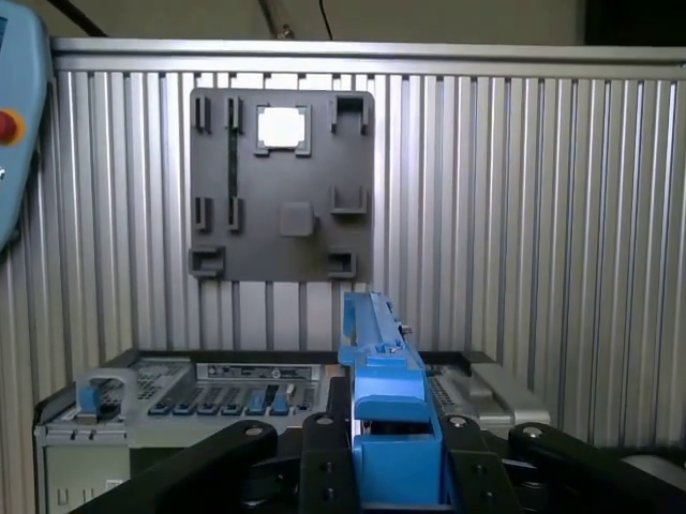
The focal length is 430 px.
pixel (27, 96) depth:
442 millimeters.
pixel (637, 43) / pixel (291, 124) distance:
1328 millimeters.
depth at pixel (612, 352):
519 millimeters.
